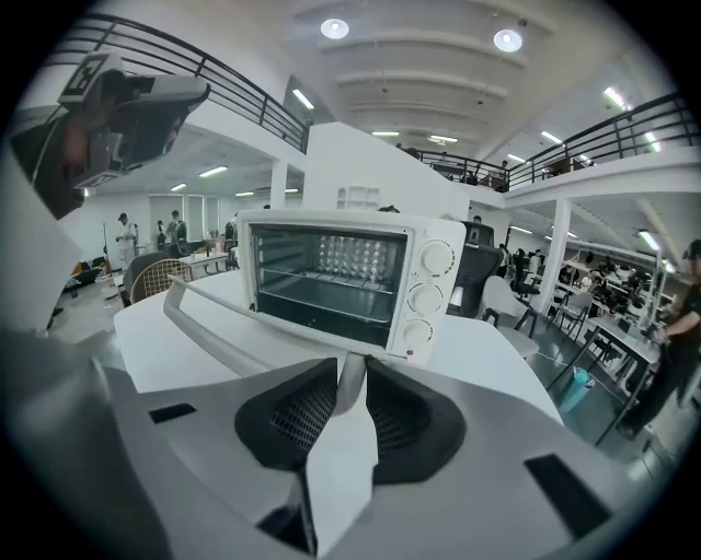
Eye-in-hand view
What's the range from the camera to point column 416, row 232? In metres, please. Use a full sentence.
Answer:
From the lens, point column 416, row 232 is about 0.22 m away.
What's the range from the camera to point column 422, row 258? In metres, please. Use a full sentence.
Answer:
From the lens, point column 422, row 258 is about 0.23 m away.
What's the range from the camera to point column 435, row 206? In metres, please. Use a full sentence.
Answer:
From the lens, point column 435, row 206 is about 3.21 m away.
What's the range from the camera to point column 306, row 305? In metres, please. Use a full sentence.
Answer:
From the lens, point column 306, row 305 is about 0.35 m away.
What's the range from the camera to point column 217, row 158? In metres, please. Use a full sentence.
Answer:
From the lens, point column 217, row 158 is about 2.59 m away.
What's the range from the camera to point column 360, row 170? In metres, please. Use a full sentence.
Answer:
From the lens, point column 360, row 170 is about 3.26 m away.
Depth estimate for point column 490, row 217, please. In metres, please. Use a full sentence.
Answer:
The distance from the camera to point column 490, row 217 is 4.08 m.
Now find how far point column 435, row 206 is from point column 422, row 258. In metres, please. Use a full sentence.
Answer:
The distance from point column 422, row 258 to point column 435, row 206 is 3.80 m.
